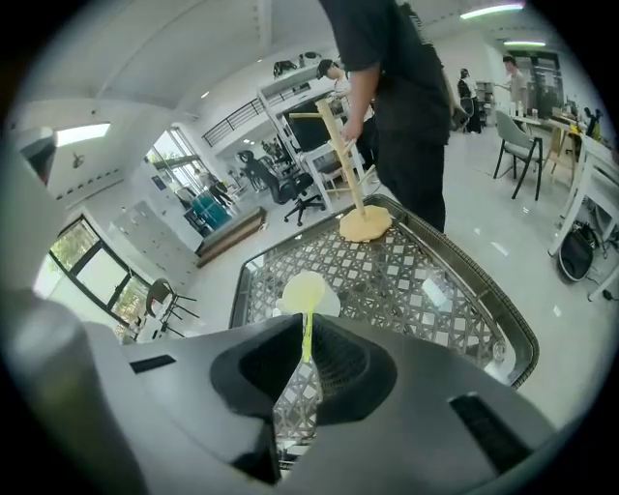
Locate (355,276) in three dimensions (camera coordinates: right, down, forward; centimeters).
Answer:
(10.7, 7.5, 33.8)

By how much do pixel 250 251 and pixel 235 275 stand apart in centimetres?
40.1

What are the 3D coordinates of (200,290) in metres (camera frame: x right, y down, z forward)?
(-1.790, 0.744, 2.000)

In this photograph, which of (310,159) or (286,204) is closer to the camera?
(310,159)

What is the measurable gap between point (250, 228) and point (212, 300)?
4.255 feet

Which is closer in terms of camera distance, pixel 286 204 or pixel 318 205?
pixel 318 205

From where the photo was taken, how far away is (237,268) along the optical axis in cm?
192.0

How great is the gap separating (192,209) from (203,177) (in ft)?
3.009

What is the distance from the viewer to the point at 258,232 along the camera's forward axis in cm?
234.8

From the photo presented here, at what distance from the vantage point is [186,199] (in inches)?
132.60

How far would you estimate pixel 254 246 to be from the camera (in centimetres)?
210.9

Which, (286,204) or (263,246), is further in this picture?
(286,204)

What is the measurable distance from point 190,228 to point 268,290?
11.950 feet

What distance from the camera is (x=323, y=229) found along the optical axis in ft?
1.682

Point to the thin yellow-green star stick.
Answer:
(308, 327)

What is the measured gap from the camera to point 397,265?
30.4 cm

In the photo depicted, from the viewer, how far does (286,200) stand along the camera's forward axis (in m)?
1.828

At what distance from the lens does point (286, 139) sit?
5.960ft
